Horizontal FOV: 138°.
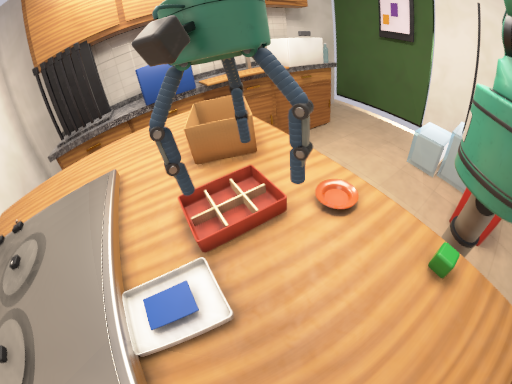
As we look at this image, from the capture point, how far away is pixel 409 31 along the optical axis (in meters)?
1.639

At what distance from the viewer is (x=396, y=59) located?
211.7 cm

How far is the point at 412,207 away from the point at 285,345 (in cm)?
184.2

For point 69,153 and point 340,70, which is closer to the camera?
point 69,153

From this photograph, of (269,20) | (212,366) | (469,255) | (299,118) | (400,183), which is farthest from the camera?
(269,20)

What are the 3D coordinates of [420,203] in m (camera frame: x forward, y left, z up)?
(1.545, -1.510, -0.106)

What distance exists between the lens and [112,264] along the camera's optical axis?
0.375 m

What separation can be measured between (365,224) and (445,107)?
2802 millimetres

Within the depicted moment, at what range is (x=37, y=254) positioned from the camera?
39.1 cm

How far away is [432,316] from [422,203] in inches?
70.11

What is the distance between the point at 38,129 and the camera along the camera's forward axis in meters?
1.474

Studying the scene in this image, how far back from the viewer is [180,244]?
17.97 inches

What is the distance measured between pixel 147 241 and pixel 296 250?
356 mm

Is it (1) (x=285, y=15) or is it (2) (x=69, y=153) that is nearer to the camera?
(2) (x=69, y=153)

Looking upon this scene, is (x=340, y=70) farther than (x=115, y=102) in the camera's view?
Yes

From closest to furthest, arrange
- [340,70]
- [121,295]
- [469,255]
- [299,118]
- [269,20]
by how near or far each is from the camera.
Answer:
[299,118] → [121,295] → [469,255] → [269,20] → [340,70]

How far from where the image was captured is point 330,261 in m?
0.381

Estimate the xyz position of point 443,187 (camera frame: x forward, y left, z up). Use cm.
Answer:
(163.4, -198.3, 4.8)

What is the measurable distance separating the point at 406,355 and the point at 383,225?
0.287 m

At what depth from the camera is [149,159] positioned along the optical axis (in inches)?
31.53

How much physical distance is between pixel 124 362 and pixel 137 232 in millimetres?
342

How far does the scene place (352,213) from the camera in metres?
0.463

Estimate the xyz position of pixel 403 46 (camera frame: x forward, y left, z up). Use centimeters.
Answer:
(190.6, -199.8, 197.0)
